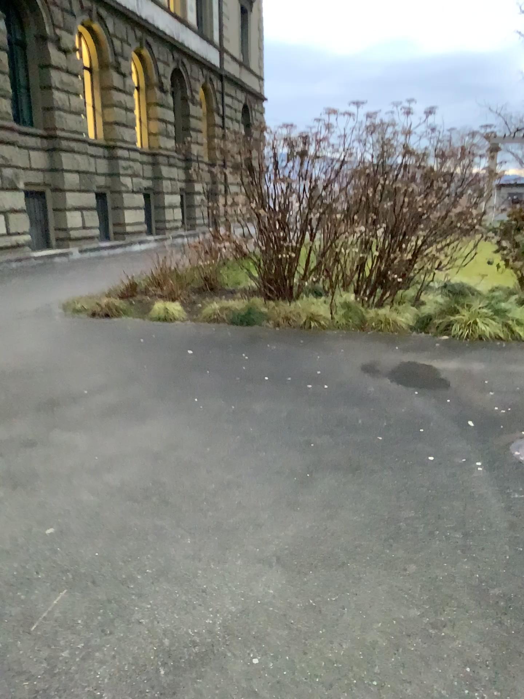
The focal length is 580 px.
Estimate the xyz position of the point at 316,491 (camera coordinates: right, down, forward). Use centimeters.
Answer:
(31, 82, 317)

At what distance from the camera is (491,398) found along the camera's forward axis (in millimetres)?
4605

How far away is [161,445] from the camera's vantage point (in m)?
3.70

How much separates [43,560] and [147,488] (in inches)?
28.6

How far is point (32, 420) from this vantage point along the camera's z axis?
4.04 metres

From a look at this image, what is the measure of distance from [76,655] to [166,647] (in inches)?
11.9

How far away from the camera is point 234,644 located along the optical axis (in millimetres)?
2043

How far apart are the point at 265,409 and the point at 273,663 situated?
8.15 ft

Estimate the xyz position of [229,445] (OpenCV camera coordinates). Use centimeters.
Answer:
(-21, 67, 375)

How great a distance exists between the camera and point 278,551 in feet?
8.54

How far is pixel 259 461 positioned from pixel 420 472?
96cm

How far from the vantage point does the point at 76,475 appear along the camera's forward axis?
326 centimetres

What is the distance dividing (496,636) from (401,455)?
1.56 m

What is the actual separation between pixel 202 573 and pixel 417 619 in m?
0.88

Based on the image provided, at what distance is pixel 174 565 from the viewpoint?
8.14ft

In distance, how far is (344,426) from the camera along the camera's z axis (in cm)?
410

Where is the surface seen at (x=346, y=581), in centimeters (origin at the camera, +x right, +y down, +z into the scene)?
(36, 99, 240)

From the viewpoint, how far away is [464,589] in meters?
2.36
